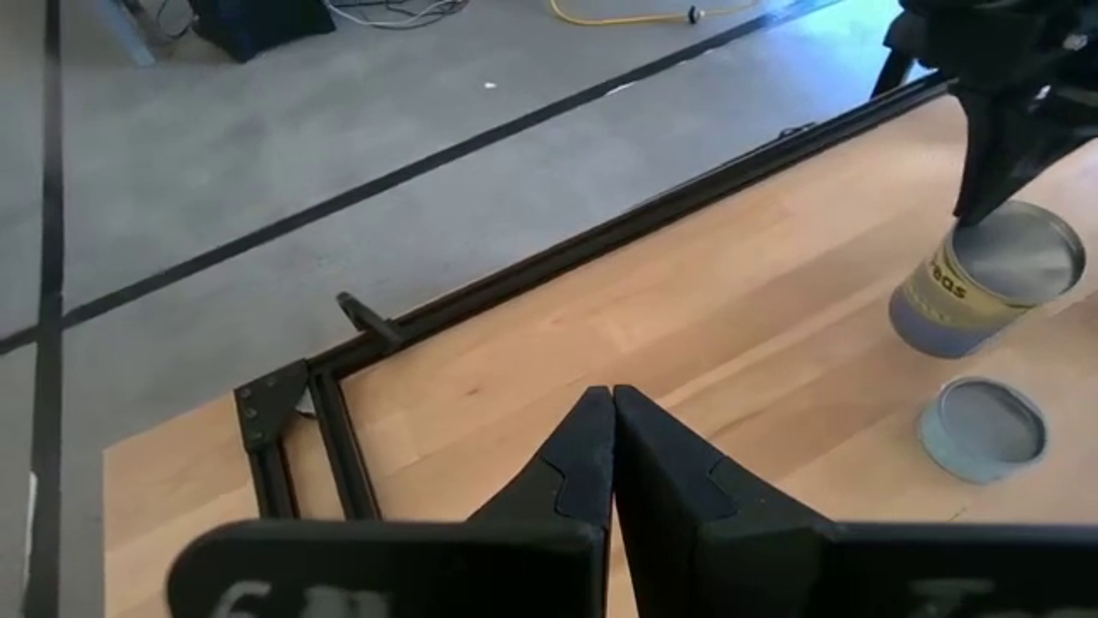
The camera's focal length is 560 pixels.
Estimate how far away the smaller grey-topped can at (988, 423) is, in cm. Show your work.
True size ≈ 7.1 cm
Edge pixels: (961, 478), (1007, 387)
Size in the image = √((1007 - 961)² + (478 - 387)²) = 102 px
Depth = focal length · true size / size in the image = 560 · 7.1 / 102 = 39.0 cm
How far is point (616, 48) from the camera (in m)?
2.186
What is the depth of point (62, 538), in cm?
129.4
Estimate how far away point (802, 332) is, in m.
0.455
